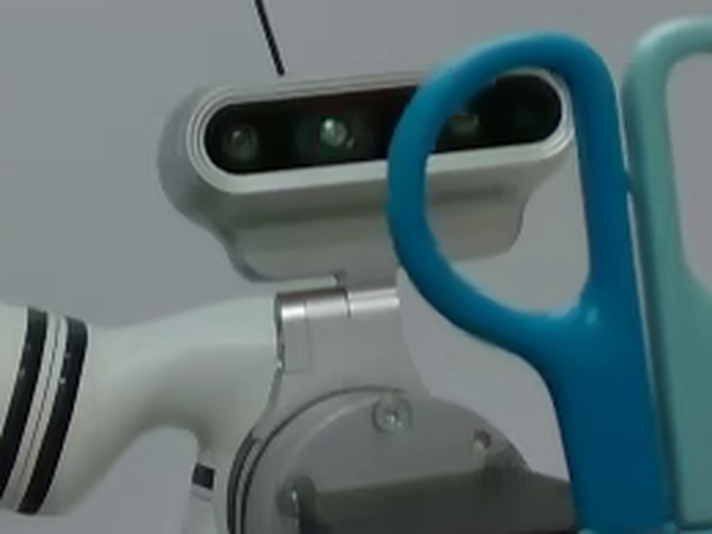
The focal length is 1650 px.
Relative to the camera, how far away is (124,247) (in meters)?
0.847

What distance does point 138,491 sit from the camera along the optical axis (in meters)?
0.862

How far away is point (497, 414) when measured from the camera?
2.901ft

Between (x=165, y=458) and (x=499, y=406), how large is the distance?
0.176 meters

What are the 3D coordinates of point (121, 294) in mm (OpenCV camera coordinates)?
(-120, 14, 850)

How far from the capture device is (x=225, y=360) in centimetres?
46.6

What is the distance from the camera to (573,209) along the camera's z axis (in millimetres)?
875

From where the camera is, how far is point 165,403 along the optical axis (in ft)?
1.543

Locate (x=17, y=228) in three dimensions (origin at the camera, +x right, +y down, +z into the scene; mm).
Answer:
(-172, -19, 840)

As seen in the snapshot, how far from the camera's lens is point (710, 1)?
0.857 m

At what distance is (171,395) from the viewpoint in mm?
469

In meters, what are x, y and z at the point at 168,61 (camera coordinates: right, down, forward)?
(-0.096, -0.105, 0.837)

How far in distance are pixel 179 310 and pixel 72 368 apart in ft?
1.269

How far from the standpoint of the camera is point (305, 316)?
0.439m
